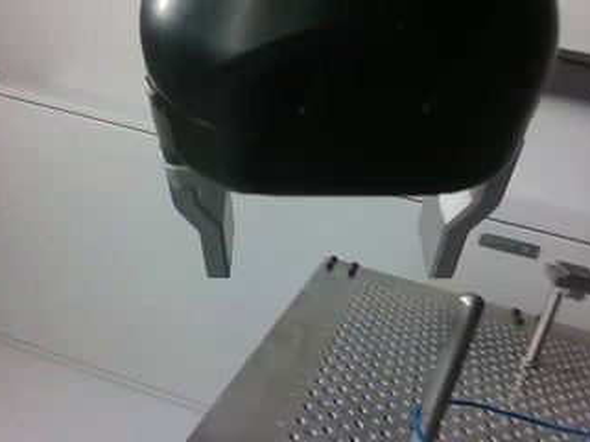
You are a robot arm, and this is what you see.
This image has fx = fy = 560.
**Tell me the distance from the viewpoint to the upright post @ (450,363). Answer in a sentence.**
The image puts the upright post @ (450,363) at a depth of 0.26 metres.

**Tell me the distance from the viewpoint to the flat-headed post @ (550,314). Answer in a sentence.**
The image puts the flat-headed post @ (550,314) at a depth of 0.56 metres.

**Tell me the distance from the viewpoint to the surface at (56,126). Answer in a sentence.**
The image puts the surface at (56,126) at a depth of 1.36 metres.

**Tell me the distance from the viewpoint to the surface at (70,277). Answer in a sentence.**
The image puts the surface at (70,277) at a depth of 1.44 metres.

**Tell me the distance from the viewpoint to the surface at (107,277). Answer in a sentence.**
The image puts the surface at (107,277) at a depth of 1.41 metres.

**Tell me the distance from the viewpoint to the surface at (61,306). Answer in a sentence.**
The image puts the surface at (61,306) at a depth of 1.47 metres.

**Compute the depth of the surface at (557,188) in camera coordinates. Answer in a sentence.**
Seen from the camera, the surface at (557,188) lies at a depth of 1.32 metres.

